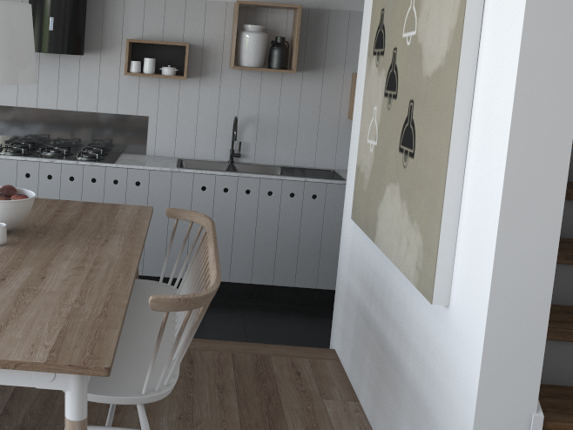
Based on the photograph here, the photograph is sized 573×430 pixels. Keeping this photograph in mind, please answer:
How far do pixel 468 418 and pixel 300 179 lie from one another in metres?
3.06

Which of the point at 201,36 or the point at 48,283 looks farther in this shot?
the point at 201,36

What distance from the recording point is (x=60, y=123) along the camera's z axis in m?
5.63

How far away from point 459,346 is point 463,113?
73cm

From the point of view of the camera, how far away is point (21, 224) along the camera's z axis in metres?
3.28

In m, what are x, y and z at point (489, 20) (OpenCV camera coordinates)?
(0.61, -0.59, 2.40)

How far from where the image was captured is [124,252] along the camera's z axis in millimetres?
3012

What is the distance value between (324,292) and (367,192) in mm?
2079

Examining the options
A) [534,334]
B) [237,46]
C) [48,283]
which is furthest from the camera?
[237,46]

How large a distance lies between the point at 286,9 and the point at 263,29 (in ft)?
0.92

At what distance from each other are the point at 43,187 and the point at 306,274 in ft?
6.30

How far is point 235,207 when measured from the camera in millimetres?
5901

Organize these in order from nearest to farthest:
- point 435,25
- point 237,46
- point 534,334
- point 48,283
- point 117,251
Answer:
point 534,334, point 48,283, point 435,25, point 117,251, point 237,46

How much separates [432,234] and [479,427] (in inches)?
24.0

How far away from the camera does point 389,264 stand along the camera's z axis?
337 centimetres

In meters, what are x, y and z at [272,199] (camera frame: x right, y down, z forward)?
(-0.10, -0.11, 5.36)

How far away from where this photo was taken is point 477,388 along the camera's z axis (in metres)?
2.38

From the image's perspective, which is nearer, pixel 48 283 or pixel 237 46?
pixel 48 283

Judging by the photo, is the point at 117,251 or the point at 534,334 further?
the point at 117,251

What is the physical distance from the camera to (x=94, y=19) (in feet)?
18.0

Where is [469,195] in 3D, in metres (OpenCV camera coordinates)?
(0.56, -0.07, 2.50)

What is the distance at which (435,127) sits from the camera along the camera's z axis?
2670 mm

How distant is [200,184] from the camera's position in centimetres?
528
